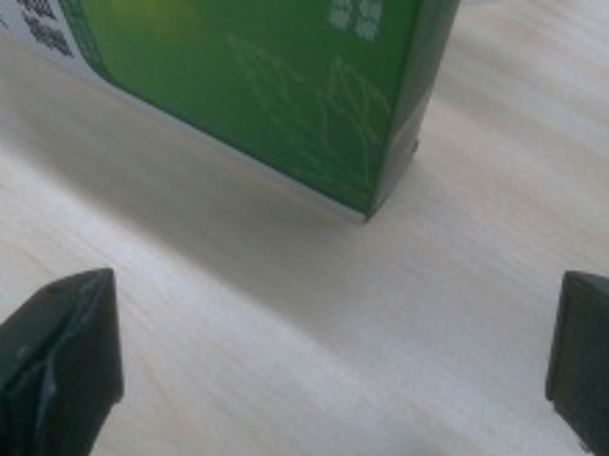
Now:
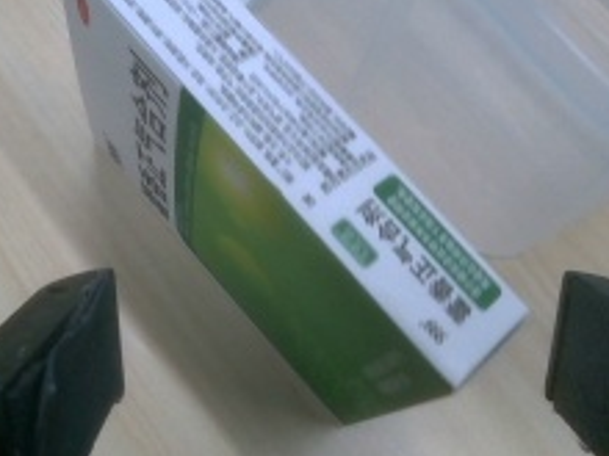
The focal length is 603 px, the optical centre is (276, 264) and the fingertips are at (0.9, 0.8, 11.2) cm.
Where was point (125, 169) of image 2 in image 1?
[12, 30]
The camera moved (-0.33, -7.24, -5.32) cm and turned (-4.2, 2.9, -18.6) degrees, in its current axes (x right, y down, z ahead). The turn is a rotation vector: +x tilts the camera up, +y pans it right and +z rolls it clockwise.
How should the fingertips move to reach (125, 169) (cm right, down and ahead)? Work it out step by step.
Match in image 1: (12, 30)
Lens distortion: small
Corrected for the turn = (12, 30) rotated by (4.2, -2.9, 18.6) degrees = (67, -110)
Shift in y = -110 - 169 = -279 px
Pixels from centre = -110 - 264 = -374 px
Depth = (focal length * move down - pixels from centre * move ahead) / shift = (603 * (-7.24) - (-374) * (-5.32)) / (-279) = (-4365.72 - 1989.68) / (-279) = -6355.4 / (-279) = 22.8 cm
Right of the camera = (x - centre x) * depth / focal length = (125 - 276) * 22.8 / 603 = -5.7 cm
Down from the camera = (y - centre y) * depth / focal length = (169 - 264) * 22.8 / 603 = -3.6 cm
Offset = (right, down, depth) - fingertips = (-5.7, -3.6, 22.8) - (0.9, 0.8, 11.2) = (-6.6, -4.4, 11.6) cm
If I closed now, would that point be between the fingertips? no
